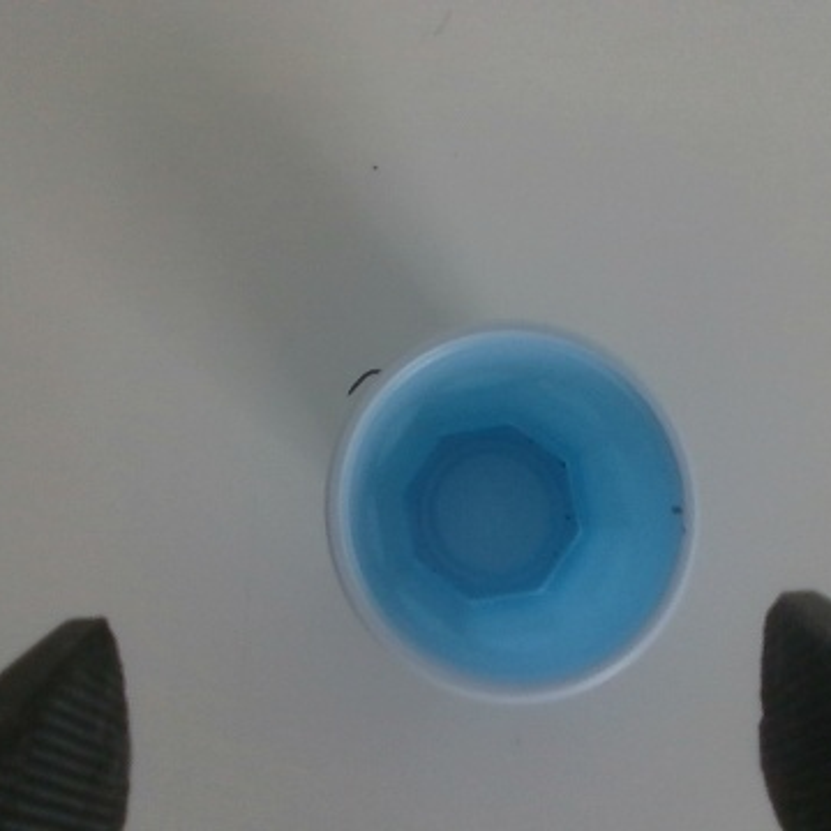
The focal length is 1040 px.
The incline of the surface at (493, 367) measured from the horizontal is 86°.
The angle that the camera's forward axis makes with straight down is 10°.
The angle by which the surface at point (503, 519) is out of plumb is 89°.
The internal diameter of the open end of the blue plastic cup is 6.5 centimetres.
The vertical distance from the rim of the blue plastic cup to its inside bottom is 8.0 centimetres.
